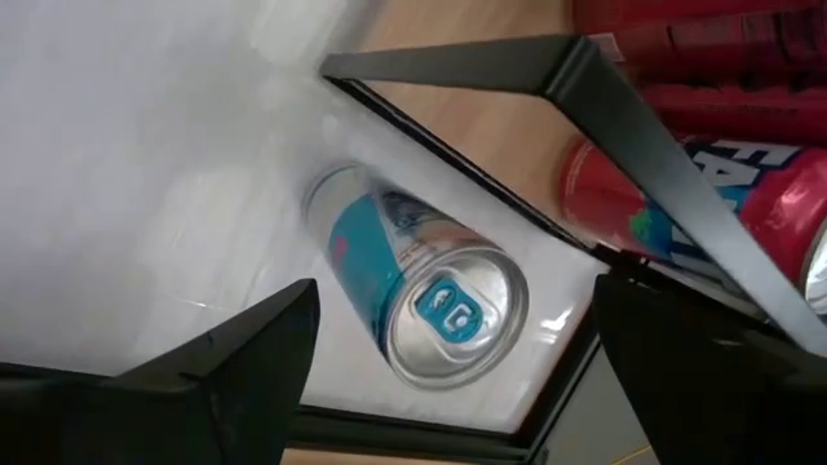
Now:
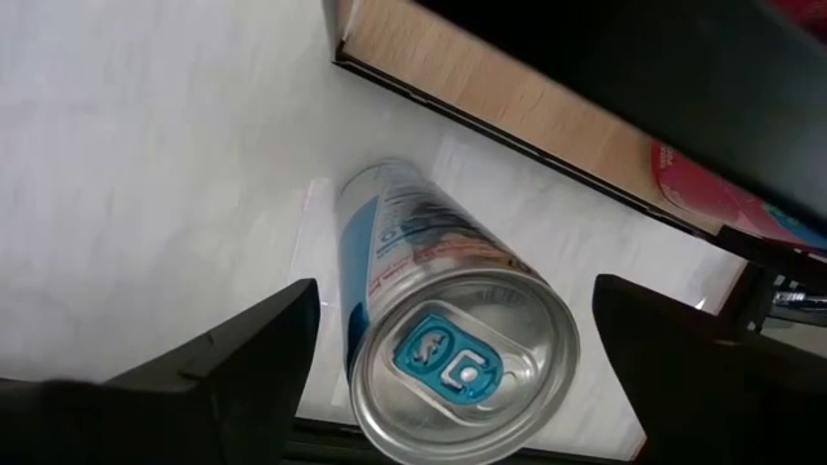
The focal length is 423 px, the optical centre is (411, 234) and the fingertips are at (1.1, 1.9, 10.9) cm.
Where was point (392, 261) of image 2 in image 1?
[411, 239]
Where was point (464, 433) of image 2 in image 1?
[450, 367]
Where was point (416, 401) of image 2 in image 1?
[426, 342]
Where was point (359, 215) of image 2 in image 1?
[352, 211]
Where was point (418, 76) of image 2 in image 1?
[403, 100]
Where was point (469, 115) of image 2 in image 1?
[435, 136]
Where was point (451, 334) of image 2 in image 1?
[455, 291]
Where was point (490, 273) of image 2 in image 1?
[479, 250]
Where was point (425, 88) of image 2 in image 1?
[406, 110]
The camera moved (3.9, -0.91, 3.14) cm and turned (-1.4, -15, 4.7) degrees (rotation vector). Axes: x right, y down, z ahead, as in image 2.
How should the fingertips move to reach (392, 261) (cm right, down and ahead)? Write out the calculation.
In image 1: (411, 239)
Lens distortion: small
Corrected for the turn = (411, 239) rotated by (1.4, 15, -4.7) degrees = (524, 224)
Disparity in x = 524 − 392 = 132 px
Pixels from centre = 524 − 411 = 113 px
Depth = (focal length × move right − pixels from centre × move ahead) ÷ disparity = (423 × 3.9 − 113 × 3.14) ÷ 132 = (1649.7 − 354.82) ÷ 132 = 1294.88 ÷ 132 = 9.8 cm
Right of the camera = (x − centre x) × depth ÷ focal length = (392 − 411) × 9.8 ÷ 423 = -0.4 cm
Down from the camera = (y − centre y) × depth ÷ focal length = (261 − 234) × 9.8 ÷ 423 = 0.6 cm
From the fingertips = (right, down, depth) − fingertips = (-0.4, 0.6, 9.8) − (1.1, 1.9, 10.9) = (-1.5, -1.3, -1.1) cm
Between the fingers? maybe
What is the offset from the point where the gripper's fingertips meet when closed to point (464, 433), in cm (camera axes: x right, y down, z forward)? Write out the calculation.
In image 1: (450, 367)
Lens distortion: small
Corrected for the turn = (450, 367) rotated by (1.4, 15, -4.7) degrees = (578, 355)
Disparity in x = 578 − 464 = 114 px
Pixels from centre = 578 − 411 = 167 px
Depth = (focal length × move right − pixels from centre × move ahead) ÷ disparity = (423 × 3.9 − 167 × 3.14) ÷ 114 = (1649.7 − 524.38) ÷ 114 = 1125.32 ÷ 114 = 9.9 cm
Right of the camera = (x − centre x) × depth ÷ focal length = (464 − 411) × 9.9 ÷ 423 = 1.2 cm
Down from the camera = (y − centre y) × depth ÷ focal length = (433 − 234) × 9.9 ÷ 423 = 4.7 cm
From the fingertips = (right, down, depth) − fingertips = (1.2, 4.7, 9.9) − (1.1, 1.9, 10.9) = (0.1, 2.8, -1.0) cm
Between the fingers? no
